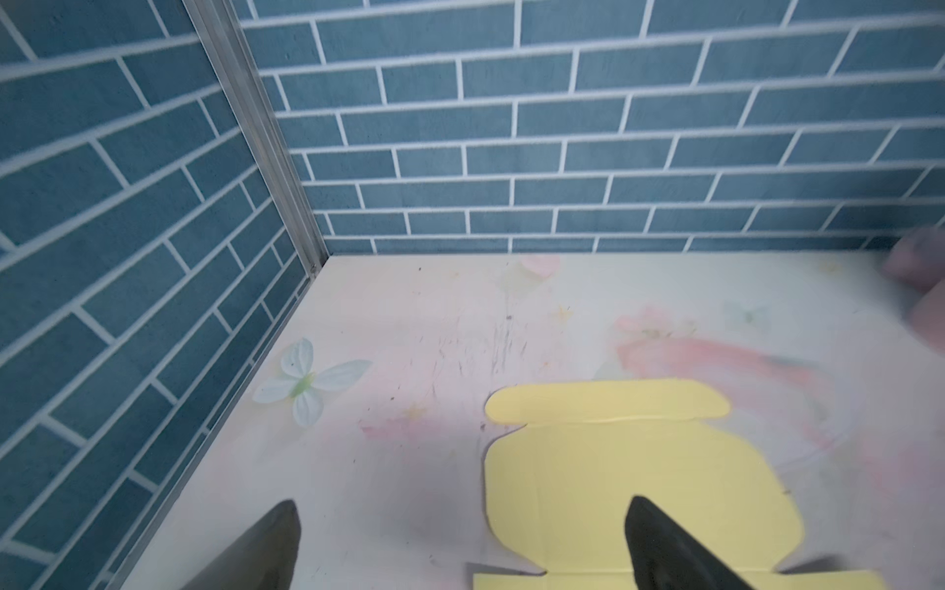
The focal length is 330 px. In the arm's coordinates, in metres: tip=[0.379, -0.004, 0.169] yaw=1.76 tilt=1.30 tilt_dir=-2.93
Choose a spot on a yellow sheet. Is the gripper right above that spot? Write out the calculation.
Yellow sheet: pixel (615, 441)
Where the gripper would land: below the picture
Offset right in the picture ≈ 0.124 m
Offset up in the picture ≈ 0.107 m
Picture right, in the arm's axes = (cos(yaw), sin(yaw)) = (cos(1.76), sin(1.76)) = (-0.188, 0.982)
Picture up, in the arm's axes = (-sin(yaw), cos(yaw)) = (-0.982, -0.188)
Move = offset right * picture right + offset up * picture up = 0.124 * (-0.188, 0.982) + 0.107 * (-0.982, -0.188) = (-0.128, 0.102) m
Target = tip + move = (0.379, -0.004) + (-0.128, 0.102) = (0.251, 0.098) m
Length of the move = sqrt((-0.128)^2 + 0.102^2) = 0.164 m
Lined up (within 0.02 m)? 0.164 >= 0.02, so no
